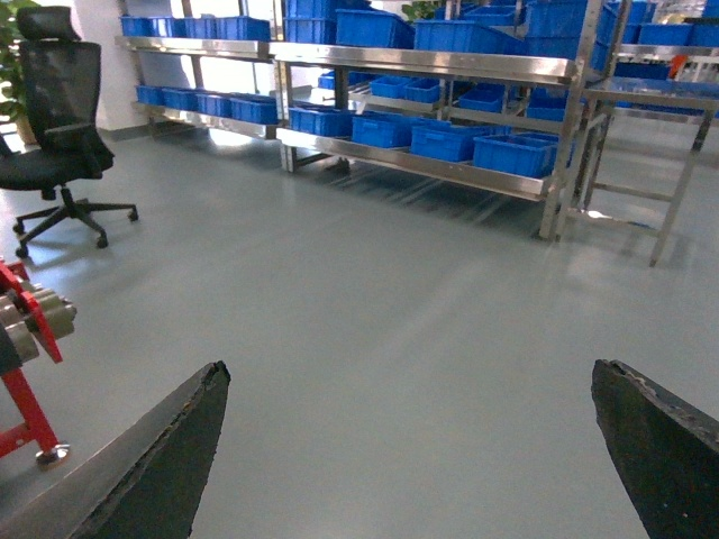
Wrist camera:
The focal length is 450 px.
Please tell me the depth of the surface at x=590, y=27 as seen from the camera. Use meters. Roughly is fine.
about 1.93 meters
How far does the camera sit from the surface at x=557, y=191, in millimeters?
about 2291 millimeters
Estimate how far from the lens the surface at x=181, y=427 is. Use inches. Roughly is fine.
about 3 inches
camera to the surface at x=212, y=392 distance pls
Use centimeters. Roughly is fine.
about 9 centimeters
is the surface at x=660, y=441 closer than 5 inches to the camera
yes
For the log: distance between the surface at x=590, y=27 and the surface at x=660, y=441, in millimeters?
about 2339 millimeters
